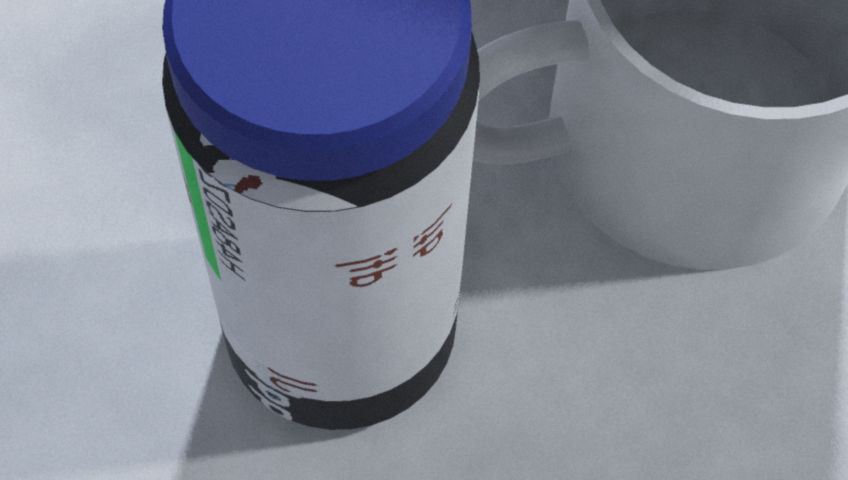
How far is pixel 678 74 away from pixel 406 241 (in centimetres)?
16.4

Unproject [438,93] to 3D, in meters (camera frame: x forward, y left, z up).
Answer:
(0.269, -0.003, 0.026)

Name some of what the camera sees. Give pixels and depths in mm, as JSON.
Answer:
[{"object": "jar", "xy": [328, 191], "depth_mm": 278}]

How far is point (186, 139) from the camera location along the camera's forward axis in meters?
0.284

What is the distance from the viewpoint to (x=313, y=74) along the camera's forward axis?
10.56 inches

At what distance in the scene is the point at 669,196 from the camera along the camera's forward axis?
38.4 centimetres

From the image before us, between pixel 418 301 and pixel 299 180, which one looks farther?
pixel 418 301

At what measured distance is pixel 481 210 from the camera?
42.2 centimetres

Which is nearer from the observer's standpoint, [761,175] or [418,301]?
[418,301]

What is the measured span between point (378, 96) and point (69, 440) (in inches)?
6.58

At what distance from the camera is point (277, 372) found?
35.9 cm

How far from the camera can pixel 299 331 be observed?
331 millimetres

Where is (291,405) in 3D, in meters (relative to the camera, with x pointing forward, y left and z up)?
(0.376, 0.033, -0.041)

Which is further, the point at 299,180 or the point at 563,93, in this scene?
the point at 563,93

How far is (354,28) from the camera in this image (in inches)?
10.73

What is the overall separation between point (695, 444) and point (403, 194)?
146 millimetres

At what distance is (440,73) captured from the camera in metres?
0.269

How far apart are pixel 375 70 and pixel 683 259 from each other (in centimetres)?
16.6
